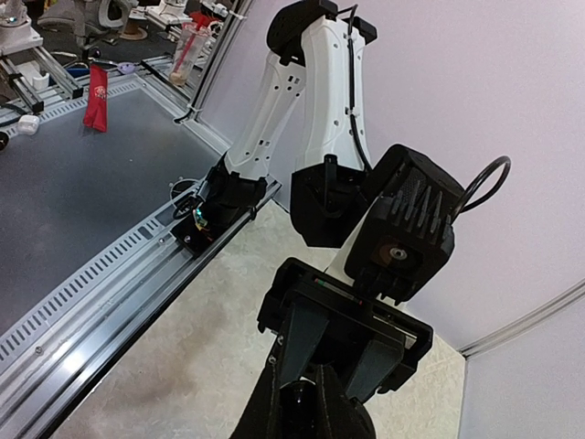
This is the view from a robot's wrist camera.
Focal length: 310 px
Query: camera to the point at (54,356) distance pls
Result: 30.2 cm, roughly.
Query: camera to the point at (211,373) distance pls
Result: 41.5 cm, roughly.
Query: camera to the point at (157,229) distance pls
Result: 51.6 cm, roughly.
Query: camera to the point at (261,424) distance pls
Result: 6.1 cm, roughly.
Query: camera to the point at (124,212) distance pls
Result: 49.6 cm, roughly.
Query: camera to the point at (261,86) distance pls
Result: 41.1 cm, roughly.
